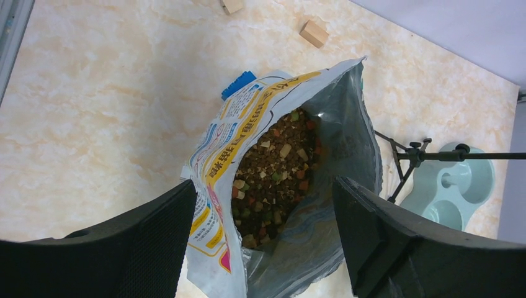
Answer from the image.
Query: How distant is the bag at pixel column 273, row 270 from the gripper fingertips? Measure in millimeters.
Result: about 127 millimeters
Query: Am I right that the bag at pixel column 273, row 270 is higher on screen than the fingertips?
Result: no
